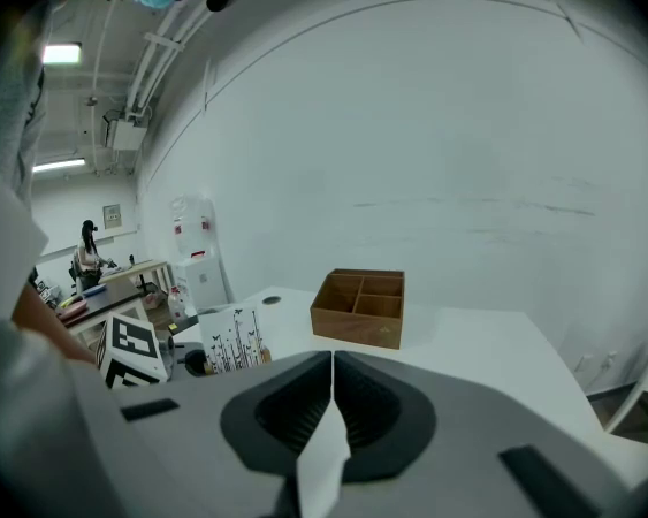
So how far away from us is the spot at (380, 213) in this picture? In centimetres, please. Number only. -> 62.7
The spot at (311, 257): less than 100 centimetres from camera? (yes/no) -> Yes
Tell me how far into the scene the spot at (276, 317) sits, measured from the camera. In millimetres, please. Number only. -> 472
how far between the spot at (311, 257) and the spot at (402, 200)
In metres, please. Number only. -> 0.466
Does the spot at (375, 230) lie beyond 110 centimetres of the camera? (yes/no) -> No
